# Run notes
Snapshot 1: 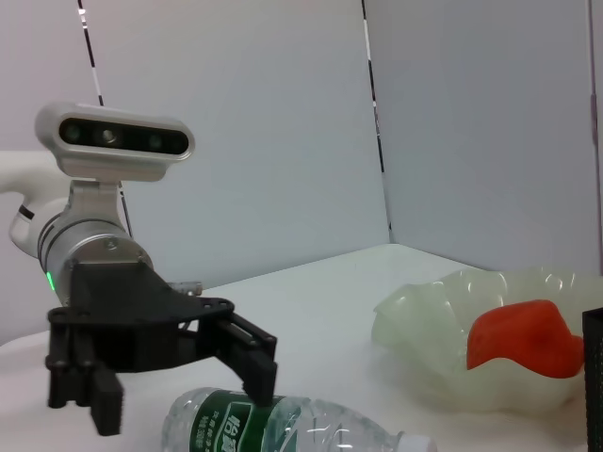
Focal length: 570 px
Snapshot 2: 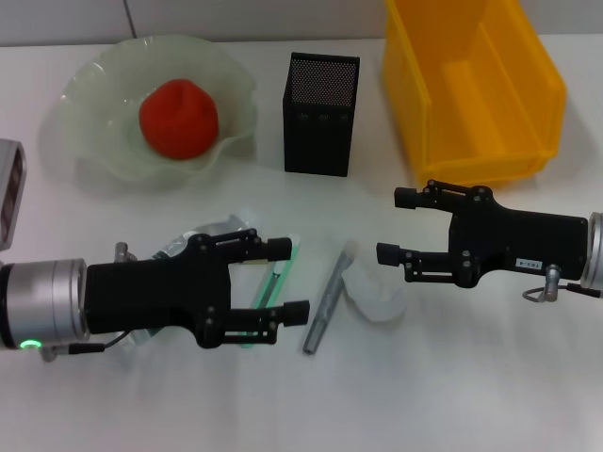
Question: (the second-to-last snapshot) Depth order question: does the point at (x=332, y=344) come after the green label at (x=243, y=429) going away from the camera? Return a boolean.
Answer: True

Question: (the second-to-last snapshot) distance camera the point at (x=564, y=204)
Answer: 609 mm.

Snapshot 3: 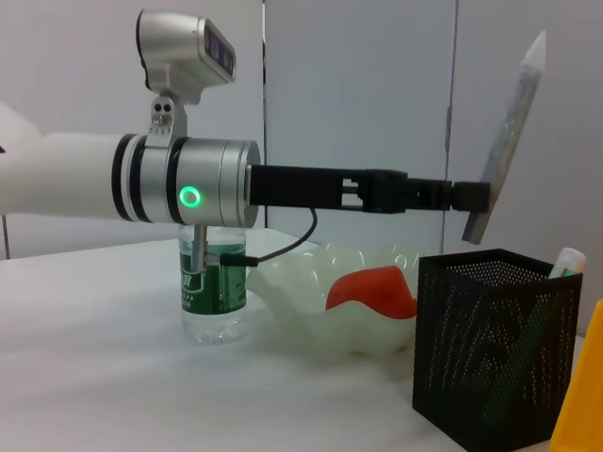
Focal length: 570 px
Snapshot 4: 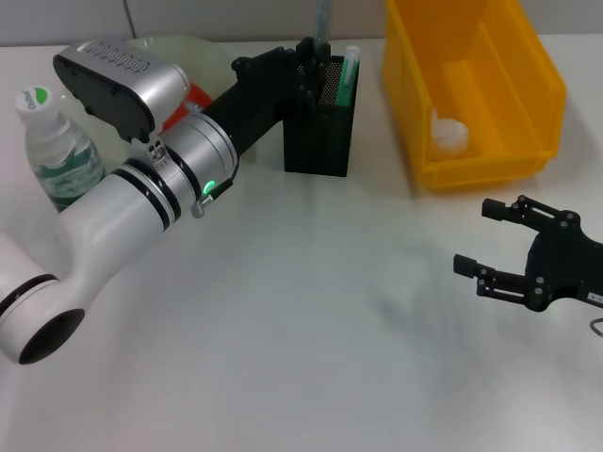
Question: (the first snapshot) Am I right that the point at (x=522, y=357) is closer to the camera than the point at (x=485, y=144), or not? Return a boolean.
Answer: True

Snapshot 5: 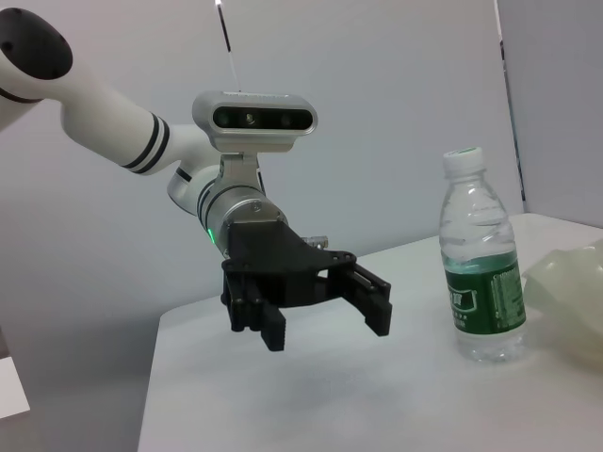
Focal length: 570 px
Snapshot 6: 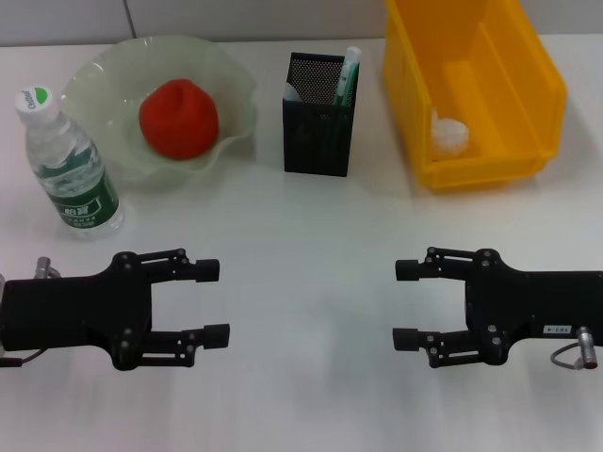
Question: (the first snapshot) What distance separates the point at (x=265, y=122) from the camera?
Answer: 859 mm.

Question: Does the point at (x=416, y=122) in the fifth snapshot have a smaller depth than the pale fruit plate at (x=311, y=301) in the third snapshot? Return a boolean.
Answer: False

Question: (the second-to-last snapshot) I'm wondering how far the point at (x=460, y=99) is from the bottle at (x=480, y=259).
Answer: 489 mm.

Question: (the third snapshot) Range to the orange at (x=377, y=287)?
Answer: 501 mm.

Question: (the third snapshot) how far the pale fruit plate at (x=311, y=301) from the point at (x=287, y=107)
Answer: 422 mm.

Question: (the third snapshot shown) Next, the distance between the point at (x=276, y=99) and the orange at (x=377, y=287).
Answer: 527 mm.

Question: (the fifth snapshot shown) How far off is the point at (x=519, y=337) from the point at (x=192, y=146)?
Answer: 326 mm.

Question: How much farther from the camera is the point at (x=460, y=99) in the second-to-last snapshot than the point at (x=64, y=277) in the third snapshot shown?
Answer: 167 mm.

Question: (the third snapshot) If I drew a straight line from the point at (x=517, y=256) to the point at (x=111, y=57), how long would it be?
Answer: 667 mm.

